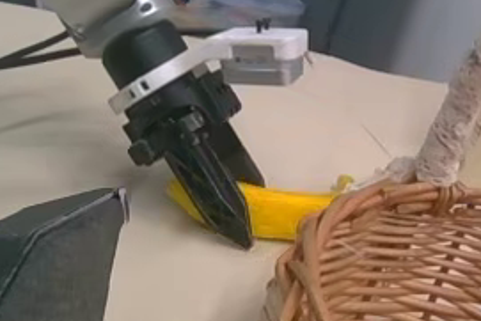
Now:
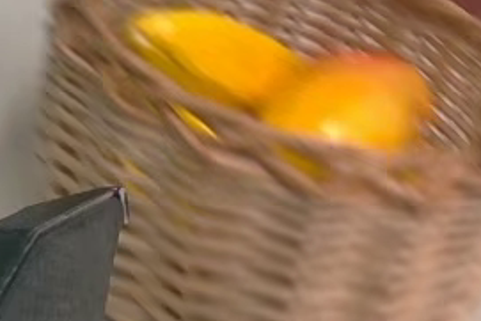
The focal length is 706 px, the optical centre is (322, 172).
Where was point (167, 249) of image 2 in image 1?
out of view
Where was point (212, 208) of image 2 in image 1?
out of view
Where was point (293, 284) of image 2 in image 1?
out of view
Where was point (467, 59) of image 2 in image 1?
out of view
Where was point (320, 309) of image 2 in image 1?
out of view
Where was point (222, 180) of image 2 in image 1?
out of view
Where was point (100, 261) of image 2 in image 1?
on the gripper
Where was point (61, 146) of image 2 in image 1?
out of view
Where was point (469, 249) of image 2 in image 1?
out of view
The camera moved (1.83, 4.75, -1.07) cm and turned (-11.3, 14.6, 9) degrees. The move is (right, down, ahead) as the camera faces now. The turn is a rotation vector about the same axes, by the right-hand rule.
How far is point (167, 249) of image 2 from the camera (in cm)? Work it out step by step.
Same point in image 1: out of view, so can't triangulate
Estimated depth: about 21.0 cm
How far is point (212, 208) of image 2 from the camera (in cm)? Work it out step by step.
Same point in image 1: out of view, so can't triangulate
Estimated depth: about 19.4 cm
